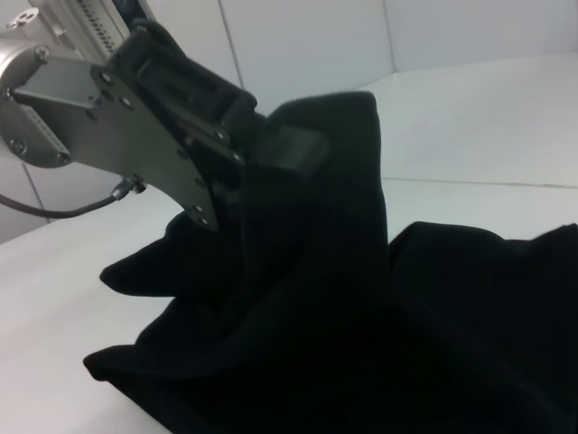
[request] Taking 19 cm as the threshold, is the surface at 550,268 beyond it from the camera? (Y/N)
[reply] Y
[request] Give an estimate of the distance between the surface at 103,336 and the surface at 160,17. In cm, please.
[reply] They're about 64 cm apart.
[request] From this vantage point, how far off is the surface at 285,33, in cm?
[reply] The surface at 285,33 sits about 103 cm away.
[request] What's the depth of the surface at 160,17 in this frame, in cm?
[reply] Its depth is about 89 cm.
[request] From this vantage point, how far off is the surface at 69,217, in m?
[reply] Around 0.78 m.
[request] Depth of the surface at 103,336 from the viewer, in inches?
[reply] Roughly 16 in.
